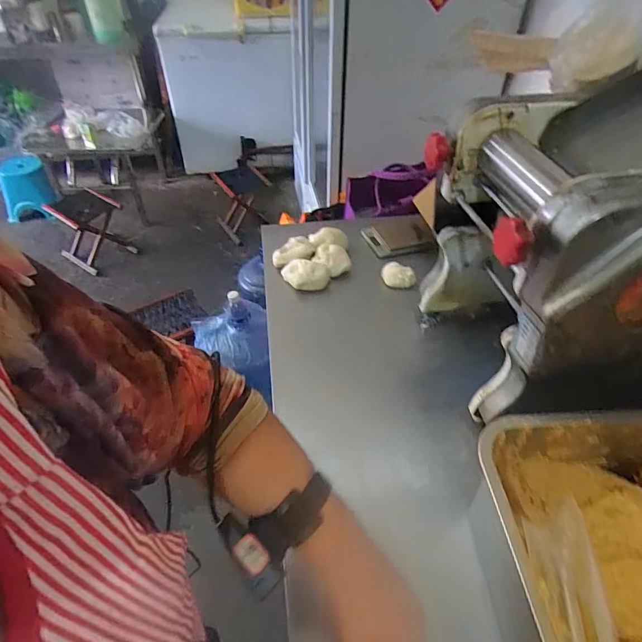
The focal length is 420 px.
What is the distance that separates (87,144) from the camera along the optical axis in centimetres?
205.4

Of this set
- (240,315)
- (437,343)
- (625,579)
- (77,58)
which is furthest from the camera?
(77,58)

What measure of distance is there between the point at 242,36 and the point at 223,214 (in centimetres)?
88.6

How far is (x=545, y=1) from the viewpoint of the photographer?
1.254 meters

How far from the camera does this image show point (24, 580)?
16.9 centimetres

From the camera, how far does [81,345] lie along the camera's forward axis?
8.31 inches

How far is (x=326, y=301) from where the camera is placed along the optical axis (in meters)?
0.813

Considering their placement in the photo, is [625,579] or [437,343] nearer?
[625,579]

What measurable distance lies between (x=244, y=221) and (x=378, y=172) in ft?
4.830

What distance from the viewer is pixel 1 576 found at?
0.163 meters

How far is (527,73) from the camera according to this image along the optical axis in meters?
0.808

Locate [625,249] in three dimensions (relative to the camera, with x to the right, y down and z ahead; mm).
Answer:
(265, -62, 368)

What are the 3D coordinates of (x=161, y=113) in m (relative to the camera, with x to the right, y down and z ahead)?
(-0.925, -1.207, 2.452)

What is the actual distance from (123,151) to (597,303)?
2313mm

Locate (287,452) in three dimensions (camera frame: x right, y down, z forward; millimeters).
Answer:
(-29, 114, 366)

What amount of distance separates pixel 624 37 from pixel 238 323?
3.369 ft

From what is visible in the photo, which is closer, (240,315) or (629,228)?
(629,228)

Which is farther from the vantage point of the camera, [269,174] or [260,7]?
[269,174]

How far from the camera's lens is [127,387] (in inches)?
9.67

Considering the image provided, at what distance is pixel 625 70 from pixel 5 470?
769 mm

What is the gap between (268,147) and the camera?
8.496ft

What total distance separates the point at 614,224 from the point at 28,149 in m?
2.752

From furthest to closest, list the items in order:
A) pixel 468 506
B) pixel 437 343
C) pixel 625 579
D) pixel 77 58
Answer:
pixel 77 58 > pixel 437 343 > pixel 468 506 > pixel 625 579
